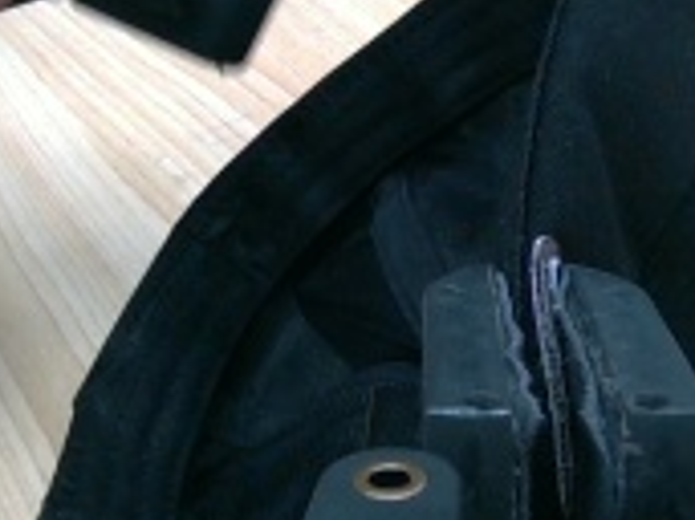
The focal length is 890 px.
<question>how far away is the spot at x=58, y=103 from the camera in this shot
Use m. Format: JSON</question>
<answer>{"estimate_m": 0.366}</answer>
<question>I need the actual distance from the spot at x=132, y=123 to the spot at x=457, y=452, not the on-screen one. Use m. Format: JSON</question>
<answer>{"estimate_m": 0.297}</answer>
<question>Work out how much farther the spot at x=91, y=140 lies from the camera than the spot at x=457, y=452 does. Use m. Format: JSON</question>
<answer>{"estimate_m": 0.268}</answer>
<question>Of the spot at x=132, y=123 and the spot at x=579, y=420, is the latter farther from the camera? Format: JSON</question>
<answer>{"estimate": false}</answer>
